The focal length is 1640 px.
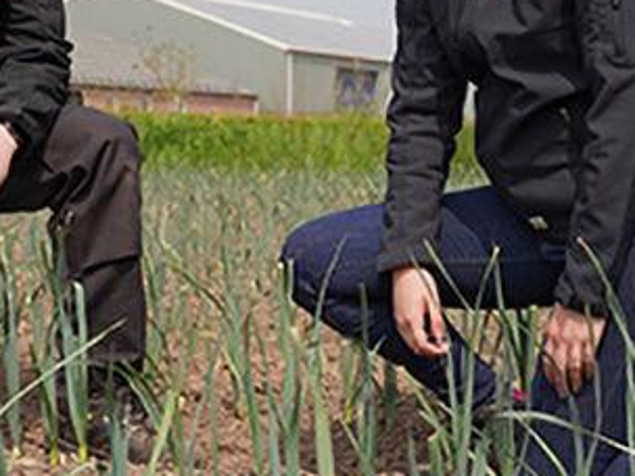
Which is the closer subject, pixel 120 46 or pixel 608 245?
pixel 608 245

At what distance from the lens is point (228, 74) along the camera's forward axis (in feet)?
133

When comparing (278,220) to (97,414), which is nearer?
(97,414)

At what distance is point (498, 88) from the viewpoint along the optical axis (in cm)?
252

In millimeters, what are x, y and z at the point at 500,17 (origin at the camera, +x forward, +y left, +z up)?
(2475, -277, 334)

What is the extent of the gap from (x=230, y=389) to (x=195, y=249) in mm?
1202

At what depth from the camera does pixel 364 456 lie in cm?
185

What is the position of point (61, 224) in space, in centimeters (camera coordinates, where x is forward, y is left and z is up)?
(284, 44, 2)

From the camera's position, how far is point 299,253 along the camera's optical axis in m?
2.73

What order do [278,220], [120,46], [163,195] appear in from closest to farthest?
[278,220] → [163,195] → [120,46]

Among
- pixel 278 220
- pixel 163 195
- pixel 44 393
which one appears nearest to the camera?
pixel 44 393

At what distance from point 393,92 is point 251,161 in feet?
29.4

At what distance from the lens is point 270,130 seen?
42.2 ft

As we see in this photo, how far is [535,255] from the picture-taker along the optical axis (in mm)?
2576

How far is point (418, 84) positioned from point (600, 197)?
0.49 m

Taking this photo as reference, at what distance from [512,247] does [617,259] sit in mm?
270

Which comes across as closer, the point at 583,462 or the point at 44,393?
the point at 583,462

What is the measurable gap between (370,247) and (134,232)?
43cm

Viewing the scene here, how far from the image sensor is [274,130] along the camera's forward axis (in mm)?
12847

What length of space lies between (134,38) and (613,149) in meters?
39.8

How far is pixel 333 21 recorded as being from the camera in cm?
4721

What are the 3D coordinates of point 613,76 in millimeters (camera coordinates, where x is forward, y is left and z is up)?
(2312, -418, 229)

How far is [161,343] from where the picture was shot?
9.39 feet
